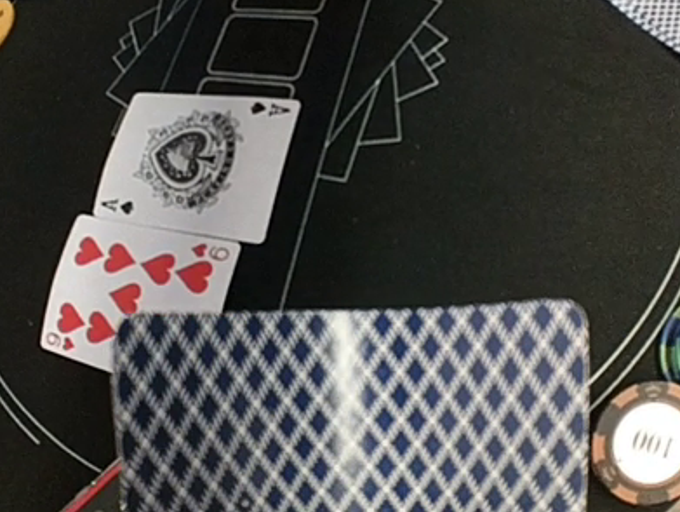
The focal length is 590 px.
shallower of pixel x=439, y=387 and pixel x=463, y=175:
Pixel x=439, y=387
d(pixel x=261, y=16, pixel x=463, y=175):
4.8 in
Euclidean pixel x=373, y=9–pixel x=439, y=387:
8.4 in
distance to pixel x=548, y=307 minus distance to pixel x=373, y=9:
-6.8 in
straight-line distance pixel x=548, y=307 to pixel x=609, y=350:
5.3 in
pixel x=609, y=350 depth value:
7.1 in
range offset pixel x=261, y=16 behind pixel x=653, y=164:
2.3 in
